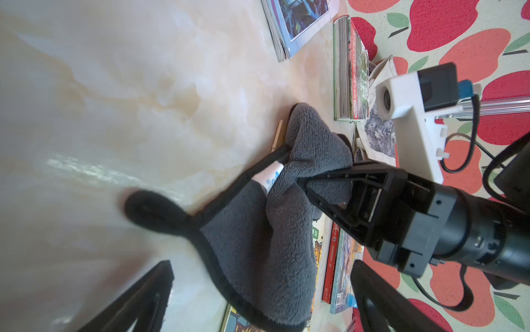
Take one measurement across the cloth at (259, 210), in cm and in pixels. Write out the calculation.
Real size ≈ 14.6 cm
Edge pixels: (208, 271), (329, 129)
Size in pixels = √((329 − 208)² + (271 − 129)²) = 187 px
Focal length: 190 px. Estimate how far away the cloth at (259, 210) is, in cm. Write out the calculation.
Distance = focal length × real size / size in pixels = 190 × 14.6 / 187 = 14.8 cm
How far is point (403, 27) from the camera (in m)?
0.496
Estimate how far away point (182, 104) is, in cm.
11.3
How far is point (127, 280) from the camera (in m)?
0.093
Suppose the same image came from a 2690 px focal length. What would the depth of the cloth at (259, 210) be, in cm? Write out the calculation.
Distance = focal length × real size / size in pixels = 2690 × 14.6 / 187 = 210.0 cm
